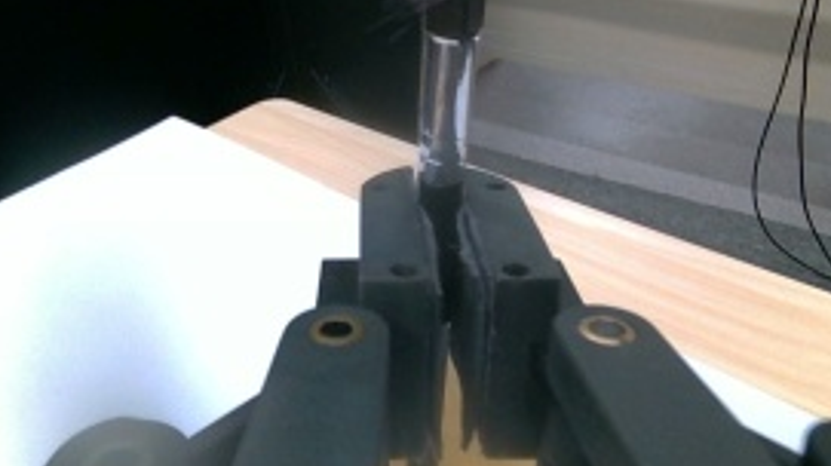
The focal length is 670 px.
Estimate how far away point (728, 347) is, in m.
0.315
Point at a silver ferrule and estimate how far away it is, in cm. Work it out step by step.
Location: (446, 53)
Edge pixels: (435, 185), (450, 39)
Size in pixels = sqrt((450 - 435)^2 + (185 - 39)^2) = 147 px
Physical size ≈ 2.1 cm
Depth = focal length * physical size / size in pixels = 670 * 2.1 / 147 = 9.6 cm
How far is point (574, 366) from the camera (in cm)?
6.6
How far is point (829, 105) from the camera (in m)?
1.202
